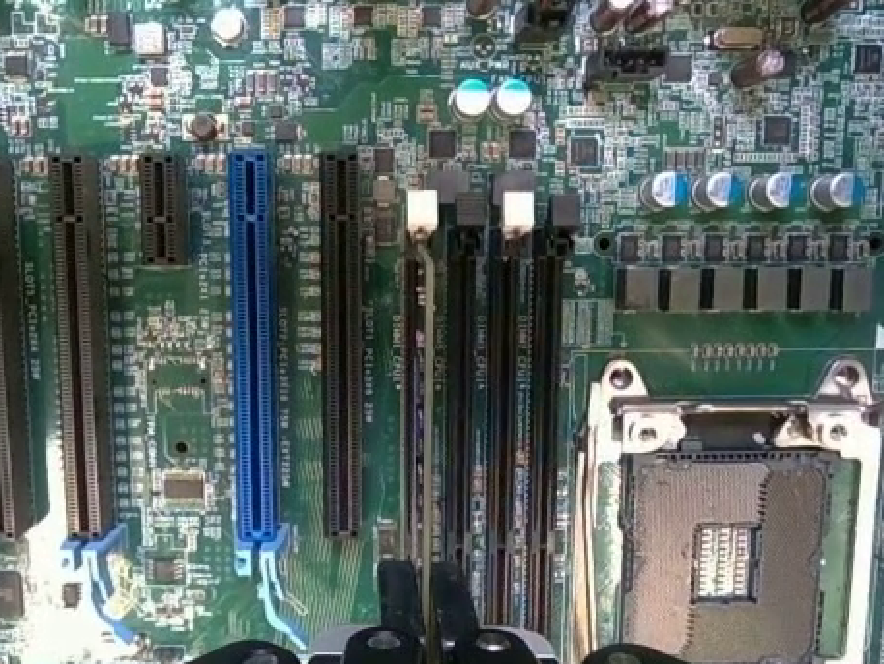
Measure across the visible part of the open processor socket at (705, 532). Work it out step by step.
Actual size ≈ 7.7 cm
Endpoints: (573, 527), (873, 540)
Size in the image = √((873 − 573)² + (540 − 527)²) = 300 px
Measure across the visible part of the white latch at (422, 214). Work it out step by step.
Actual size ≈ 1.1 cm
Endpoints: (422, 190), (422, 239)
Size in the image = 239 − 190 = 49 px
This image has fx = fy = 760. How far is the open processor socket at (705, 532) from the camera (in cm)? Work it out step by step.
Depth = focal length × actual size ÷ size in the image = 760 × 7.7 ÷ 300 = 19.5 cm
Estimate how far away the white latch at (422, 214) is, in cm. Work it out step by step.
Depth = focal length × actual size ÷ size in the image = 760 × 1.1 ÷ 49 = 17.1 cm
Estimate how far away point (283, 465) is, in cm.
18.8
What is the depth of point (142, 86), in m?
0.178
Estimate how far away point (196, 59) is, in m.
0.177
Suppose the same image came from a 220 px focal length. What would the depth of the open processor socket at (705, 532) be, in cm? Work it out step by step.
Depth = focal length × actual size ÷ size in the image = 220 × 7.7 ÷ 300 = 5.6 cm
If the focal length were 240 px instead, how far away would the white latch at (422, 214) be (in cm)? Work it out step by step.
Depth = focal length × actual size ÷ size in the image = 240 × 1.1 ÷ 49 = 5.4 cm
